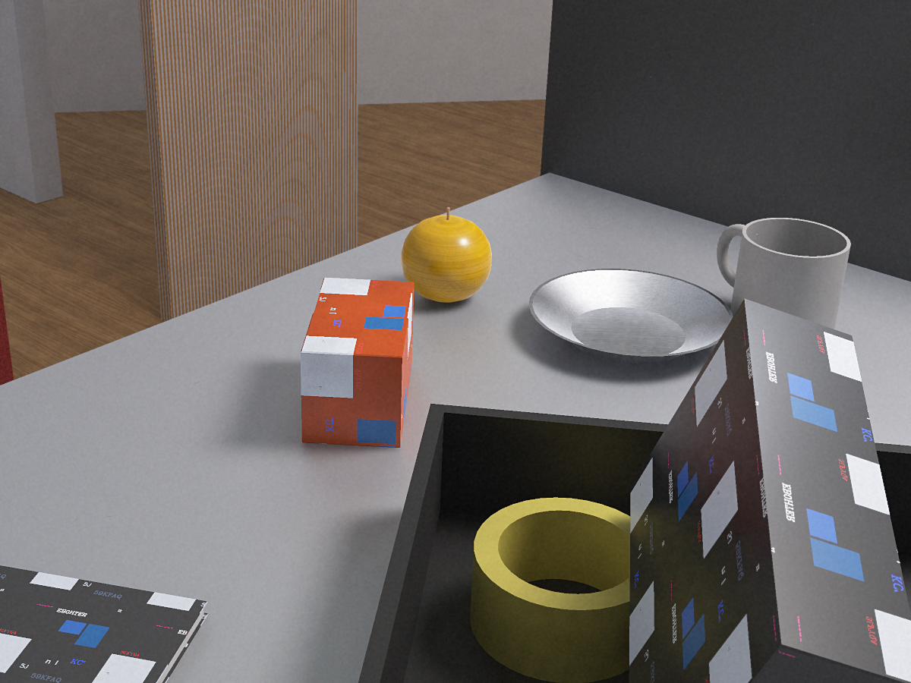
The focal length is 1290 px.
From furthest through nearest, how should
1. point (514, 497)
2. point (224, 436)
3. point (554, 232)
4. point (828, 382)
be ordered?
point (554, 232), point (224, 436), point (514, 497), point (828, 382)

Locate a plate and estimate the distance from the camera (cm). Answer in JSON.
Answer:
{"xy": [630, 314], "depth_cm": 107.9}

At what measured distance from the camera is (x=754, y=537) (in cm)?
52.7

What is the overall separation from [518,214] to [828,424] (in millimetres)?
734

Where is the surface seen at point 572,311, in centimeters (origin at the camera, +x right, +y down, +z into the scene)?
(9.7, -2.5, 107.3)

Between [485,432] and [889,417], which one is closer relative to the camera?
[485,432]

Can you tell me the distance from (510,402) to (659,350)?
147 mm

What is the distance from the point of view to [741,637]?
507mm

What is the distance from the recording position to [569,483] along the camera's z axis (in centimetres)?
79.1

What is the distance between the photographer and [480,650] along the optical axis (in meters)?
0.69

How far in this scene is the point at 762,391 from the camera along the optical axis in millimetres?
584

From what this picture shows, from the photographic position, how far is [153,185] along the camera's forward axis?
102.19 inches

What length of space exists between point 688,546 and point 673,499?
48 mm

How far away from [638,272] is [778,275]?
0.445 feet

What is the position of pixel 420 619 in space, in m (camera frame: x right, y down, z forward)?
(-0.019, 0.154, 0.716)

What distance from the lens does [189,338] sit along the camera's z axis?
1.02 m

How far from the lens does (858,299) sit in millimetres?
1135

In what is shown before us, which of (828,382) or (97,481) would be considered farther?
(97,481)
